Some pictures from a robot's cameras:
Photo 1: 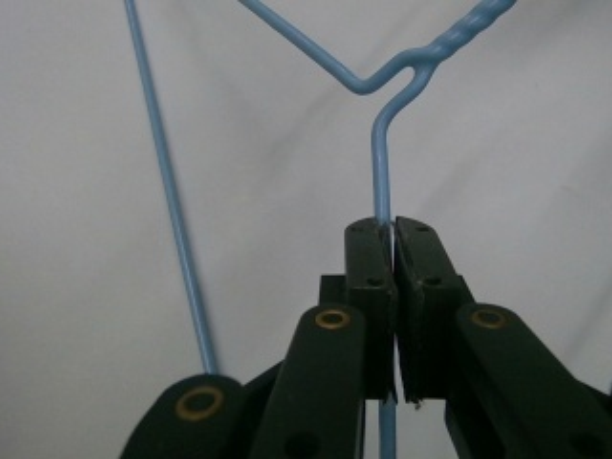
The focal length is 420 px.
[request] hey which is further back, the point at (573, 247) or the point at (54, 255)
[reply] point at (54, 255)
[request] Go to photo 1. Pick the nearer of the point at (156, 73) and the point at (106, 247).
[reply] point at (106, 247)
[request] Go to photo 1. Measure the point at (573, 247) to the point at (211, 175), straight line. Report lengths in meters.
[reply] 0.154
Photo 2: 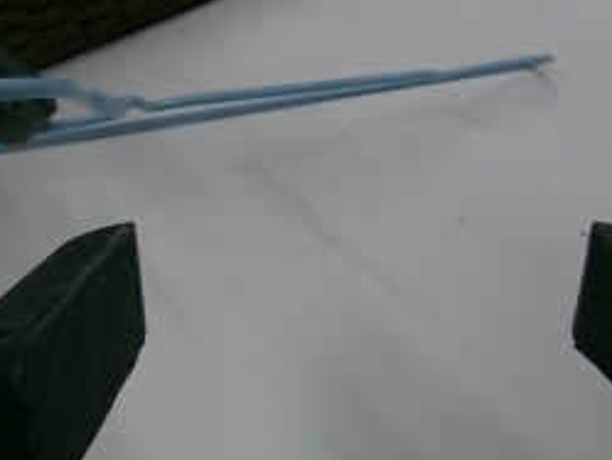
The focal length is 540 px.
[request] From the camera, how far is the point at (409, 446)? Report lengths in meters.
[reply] 0.167
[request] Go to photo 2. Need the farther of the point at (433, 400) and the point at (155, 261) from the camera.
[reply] point at (155, 261)
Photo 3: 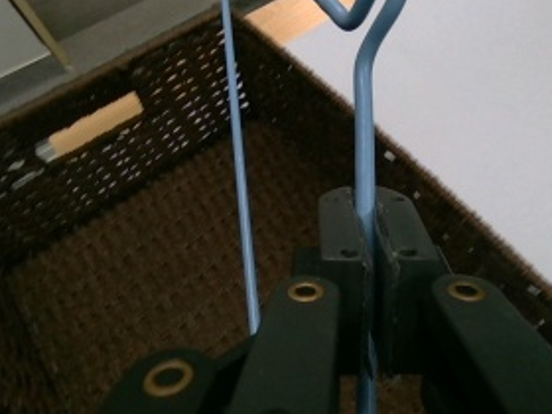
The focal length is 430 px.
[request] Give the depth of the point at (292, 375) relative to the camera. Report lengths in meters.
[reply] 0.054
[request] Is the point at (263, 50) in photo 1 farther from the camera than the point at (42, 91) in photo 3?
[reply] no
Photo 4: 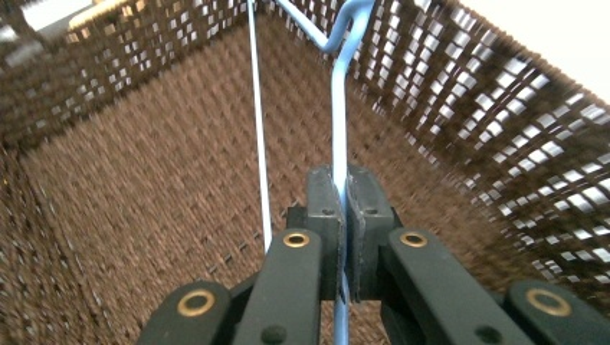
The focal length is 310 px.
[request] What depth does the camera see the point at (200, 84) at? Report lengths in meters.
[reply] 0.279
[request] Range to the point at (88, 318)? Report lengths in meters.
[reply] 0.204
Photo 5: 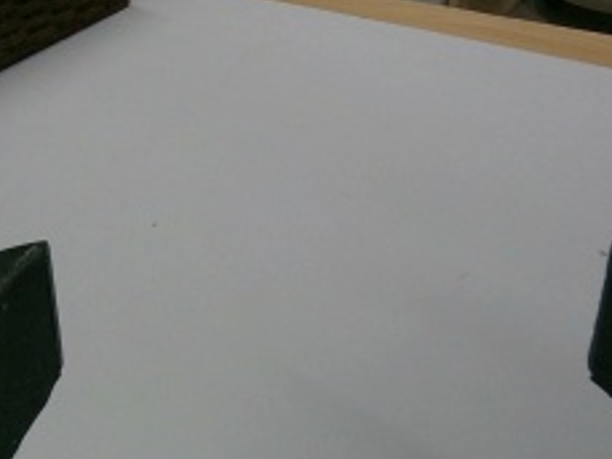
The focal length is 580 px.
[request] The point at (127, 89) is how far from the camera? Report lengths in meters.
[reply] 0.419
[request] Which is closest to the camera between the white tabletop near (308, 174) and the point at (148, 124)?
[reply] white tabletop near (308, 174)
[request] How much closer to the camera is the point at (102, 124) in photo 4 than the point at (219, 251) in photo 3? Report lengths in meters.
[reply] 0.086
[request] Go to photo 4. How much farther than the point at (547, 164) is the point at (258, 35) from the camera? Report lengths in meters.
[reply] 0.139
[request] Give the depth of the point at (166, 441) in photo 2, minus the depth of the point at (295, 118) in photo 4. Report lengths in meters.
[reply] -0.083
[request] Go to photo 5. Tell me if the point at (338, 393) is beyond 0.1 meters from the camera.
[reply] yes
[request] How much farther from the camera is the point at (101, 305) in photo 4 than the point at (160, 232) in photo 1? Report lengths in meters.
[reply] 0.032
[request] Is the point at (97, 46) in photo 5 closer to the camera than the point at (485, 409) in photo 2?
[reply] no
